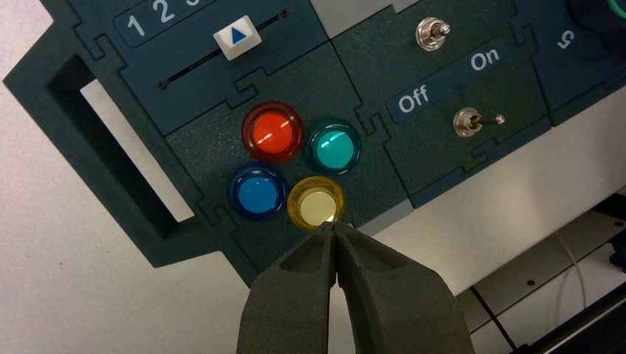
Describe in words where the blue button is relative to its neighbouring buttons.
The blue button is next to the yellow button, just below the red one in the image.
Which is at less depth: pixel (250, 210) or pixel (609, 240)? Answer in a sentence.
Pixel (250, 210) is closer.
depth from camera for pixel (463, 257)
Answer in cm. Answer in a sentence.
That's 31 centimetres.
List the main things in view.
A dark green panel with four coloured buttons, a slider and toggle switches on a pale surface, with dark gripper fingers in front.
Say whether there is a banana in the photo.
No, there isn't.
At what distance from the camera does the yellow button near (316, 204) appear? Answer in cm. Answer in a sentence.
The yellow button near (316, 204) sits about 17 centimetres away.
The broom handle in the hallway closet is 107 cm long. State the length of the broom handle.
The broom handle is 107 cm long.
